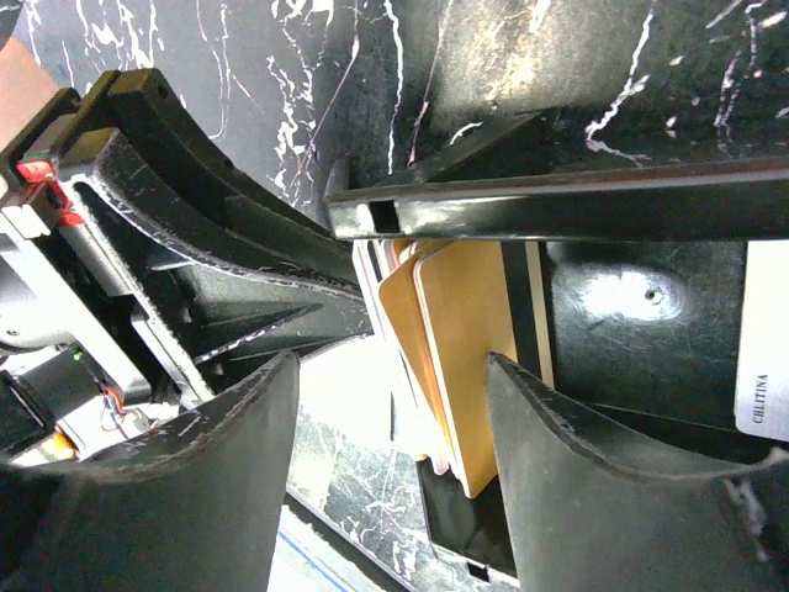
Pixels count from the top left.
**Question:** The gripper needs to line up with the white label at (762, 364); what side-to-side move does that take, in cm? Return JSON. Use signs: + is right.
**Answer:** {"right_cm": 10.7}

